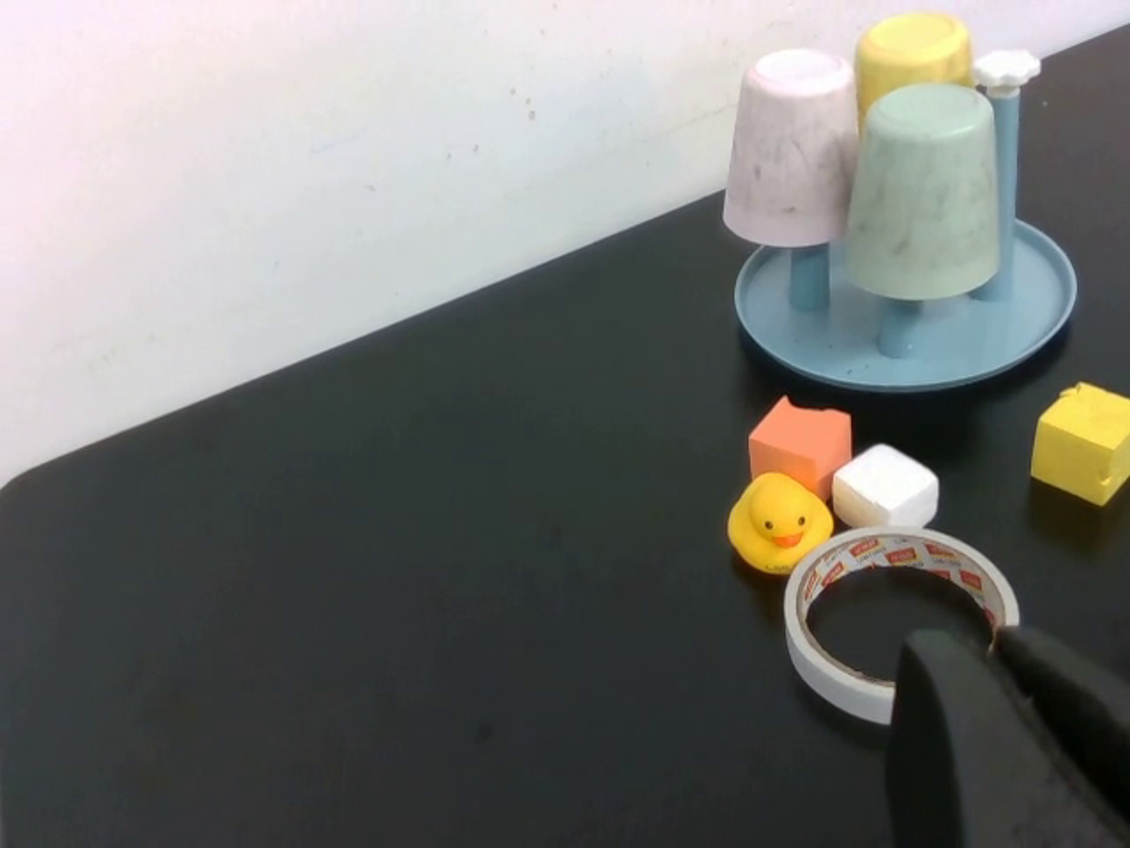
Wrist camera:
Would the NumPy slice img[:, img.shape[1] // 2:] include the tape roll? Yes.
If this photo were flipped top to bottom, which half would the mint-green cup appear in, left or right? Right.
